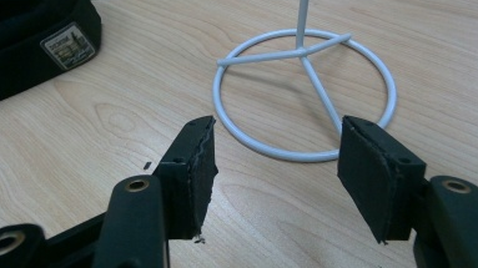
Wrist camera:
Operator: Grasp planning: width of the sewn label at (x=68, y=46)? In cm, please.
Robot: Around 3.2 centimetres across.
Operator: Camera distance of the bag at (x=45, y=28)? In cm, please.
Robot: Its depth is about 21.2 centimetres.
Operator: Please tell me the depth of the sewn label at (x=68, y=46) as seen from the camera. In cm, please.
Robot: Roughly 22.3 centimetres from the viewpoint.
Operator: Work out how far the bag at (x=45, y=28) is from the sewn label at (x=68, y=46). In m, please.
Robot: roughly 0.019 metres
